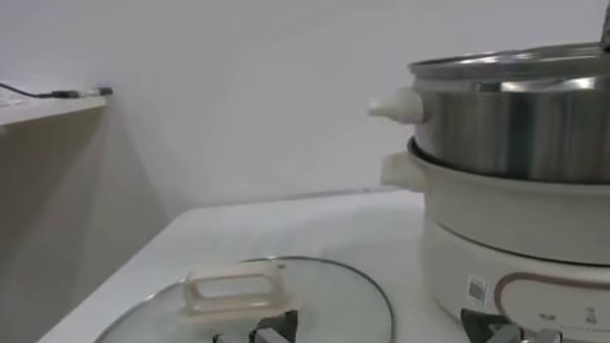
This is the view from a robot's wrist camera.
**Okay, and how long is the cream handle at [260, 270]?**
Approx. 0.091 meters

